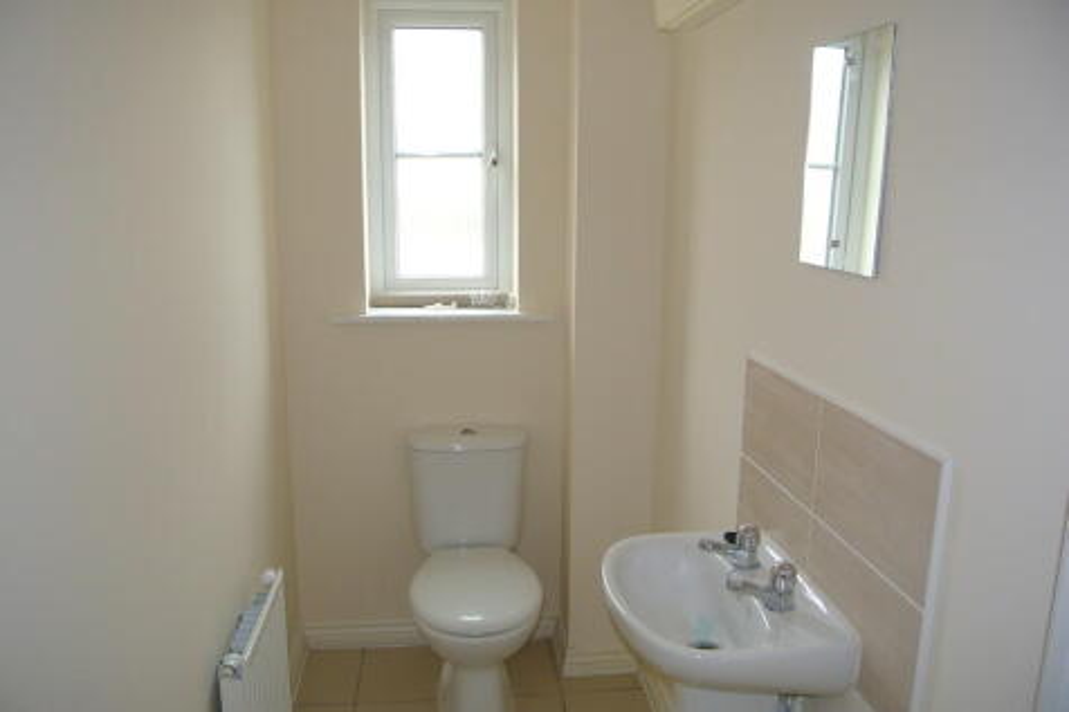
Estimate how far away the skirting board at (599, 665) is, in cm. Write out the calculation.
Edges: (562, 665), (636, 665)
Real size: about 24.0 cm
Size in the image = 636 - 562 = 74 px
Focal length: about 800 px
Depth = focal length * real size / size in the image = 800 * 24.0 / 74 = 259.5 cm
